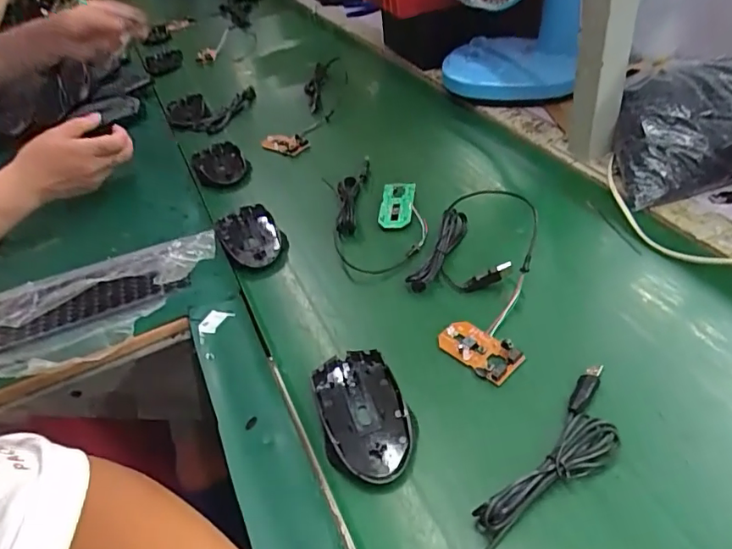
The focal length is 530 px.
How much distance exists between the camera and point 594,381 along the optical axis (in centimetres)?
38.0

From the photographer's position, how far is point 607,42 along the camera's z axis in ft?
1.698

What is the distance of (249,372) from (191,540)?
16.9 centimetres

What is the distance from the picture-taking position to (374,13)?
3.986ft

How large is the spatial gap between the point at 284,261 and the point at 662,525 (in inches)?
15.92

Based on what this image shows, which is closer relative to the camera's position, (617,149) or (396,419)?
(396,419)

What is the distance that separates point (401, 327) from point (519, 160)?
0.985ft

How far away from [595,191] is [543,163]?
92 mm

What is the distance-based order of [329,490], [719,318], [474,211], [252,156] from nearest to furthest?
[329,490], [719,318], [474,211], [252,156]

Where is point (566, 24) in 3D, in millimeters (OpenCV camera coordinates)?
(312, -390, 806)

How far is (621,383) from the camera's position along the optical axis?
1.259 feet

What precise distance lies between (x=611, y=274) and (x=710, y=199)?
156 mm

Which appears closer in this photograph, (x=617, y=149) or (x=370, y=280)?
(x=370, y=280)

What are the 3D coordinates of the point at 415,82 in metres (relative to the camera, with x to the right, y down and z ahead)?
(0.088, -0.336, 0.925)

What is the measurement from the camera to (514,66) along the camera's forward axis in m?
0.862

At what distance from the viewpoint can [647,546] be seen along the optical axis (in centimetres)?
29.8

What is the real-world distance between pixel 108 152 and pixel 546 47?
26.43 inches

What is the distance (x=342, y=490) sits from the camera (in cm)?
36.2

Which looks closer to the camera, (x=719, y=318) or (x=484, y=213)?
(x=719, y=318)

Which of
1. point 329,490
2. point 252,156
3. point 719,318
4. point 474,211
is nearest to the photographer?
point 329,490

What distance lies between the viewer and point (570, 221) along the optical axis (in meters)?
0.565

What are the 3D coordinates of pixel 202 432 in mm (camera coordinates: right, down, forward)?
(-183, 179, 616)

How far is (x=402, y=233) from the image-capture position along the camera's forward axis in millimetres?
569
